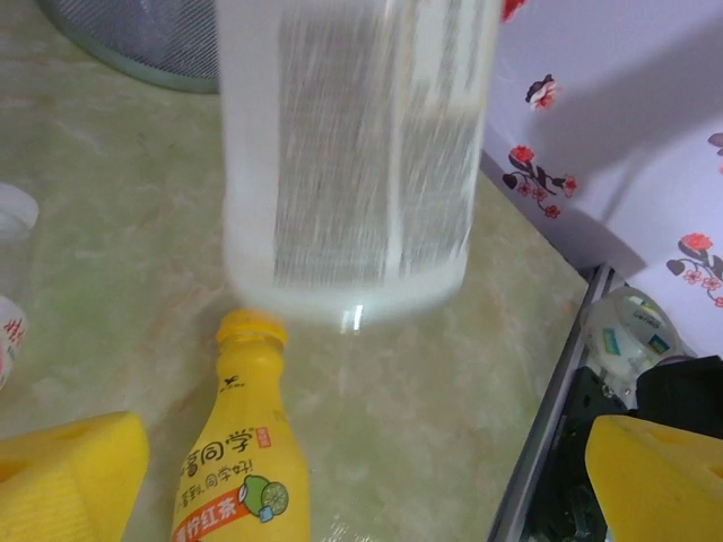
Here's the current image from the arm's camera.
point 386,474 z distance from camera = 315 millimeters
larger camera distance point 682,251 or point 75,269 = point 682,251
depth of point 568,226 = 637 millimeters
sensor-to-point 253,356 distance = 264 millimeters
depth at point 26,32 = 345 millimeters
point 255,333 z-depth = 275 millimeters
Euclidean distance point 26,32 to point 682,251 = 735 millimeters
